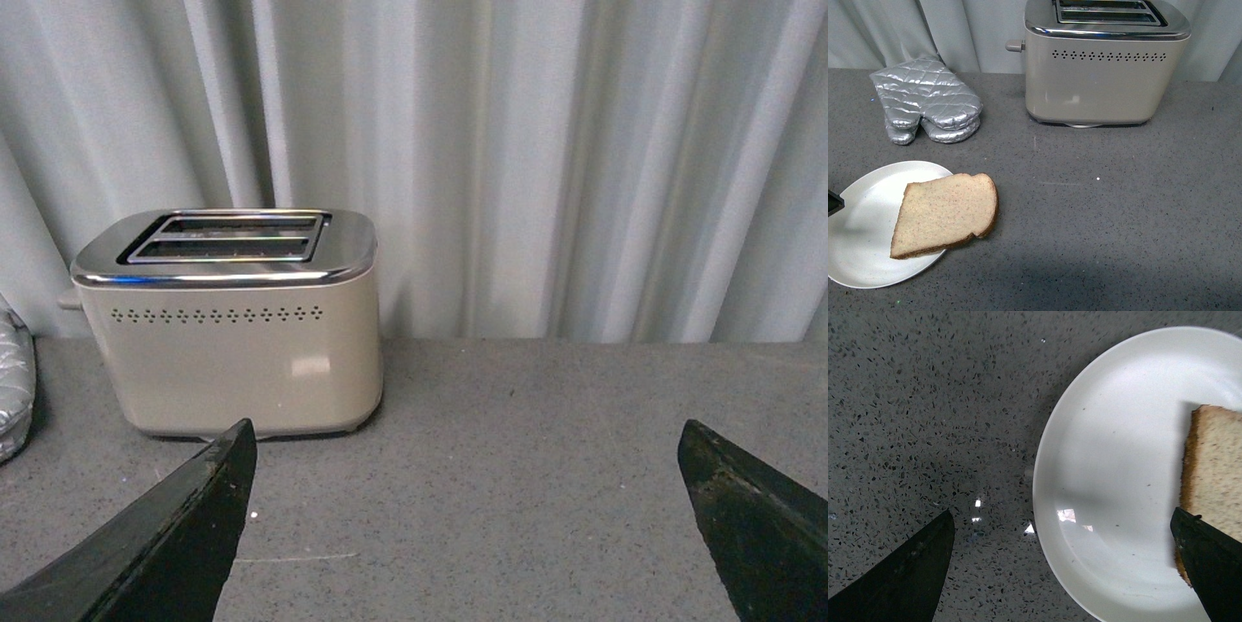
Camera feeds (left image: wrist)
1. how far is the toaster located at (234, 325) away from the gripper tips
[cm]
My estimate: 35.4 cm.
